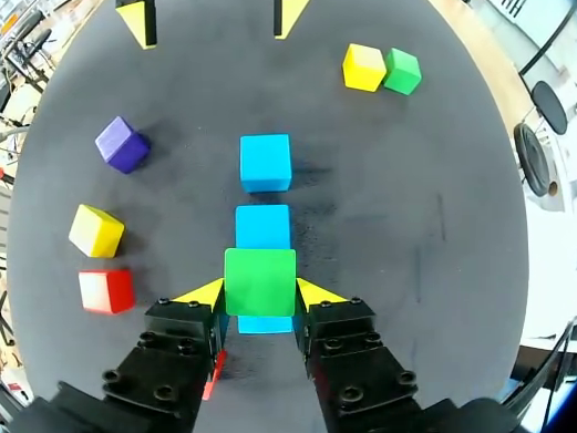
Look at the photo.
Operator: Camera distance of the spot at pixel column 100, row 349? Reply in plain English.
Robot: Its depth is about 13.0 cm.
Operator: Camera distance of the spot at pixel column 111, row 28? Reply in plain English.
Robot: Its depth is about 18.6 cm.
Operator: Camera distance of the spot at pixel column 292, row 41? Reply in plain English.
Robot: Its depth is about 19.0 cm.
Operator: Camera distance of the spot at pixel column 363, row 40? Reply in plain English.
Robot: Its depth is about 19.8 cm.
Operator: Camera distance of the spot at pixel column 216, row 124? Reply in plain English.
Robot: Its depth is about 16.9 cm.
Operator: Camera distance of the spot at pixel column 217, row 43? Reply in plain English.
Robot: Its depth is about 18.4 cm.
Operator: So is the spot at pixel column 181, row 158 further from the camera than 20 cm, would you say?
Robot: No
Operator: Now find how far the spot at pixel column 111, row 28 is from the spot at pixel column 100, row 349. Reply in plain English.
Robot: Just about 42.4 cm.
